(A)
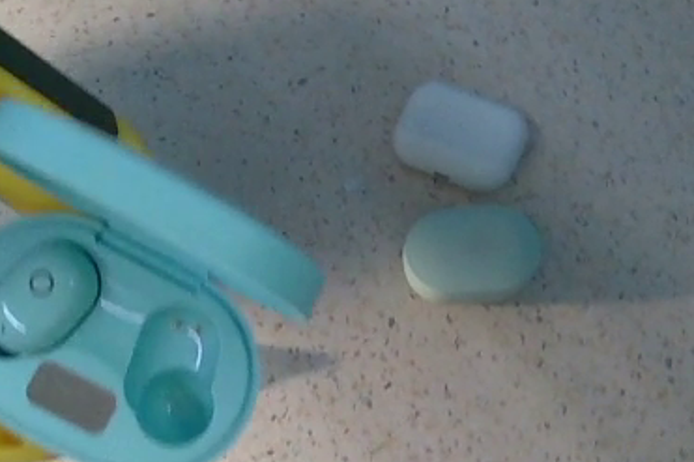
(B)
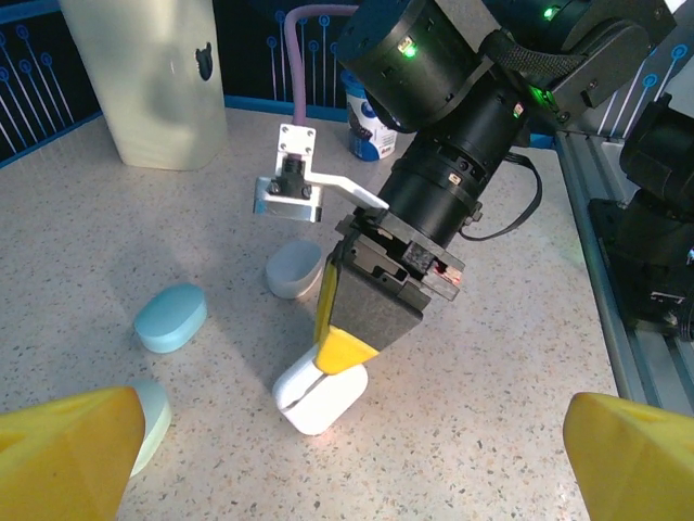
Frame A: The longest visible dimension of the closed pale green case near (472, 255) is 6 cm.
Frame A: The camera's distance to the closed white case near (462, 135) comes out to 34 cm.
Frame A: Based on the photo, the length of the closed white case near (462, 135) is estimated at 6 cm.
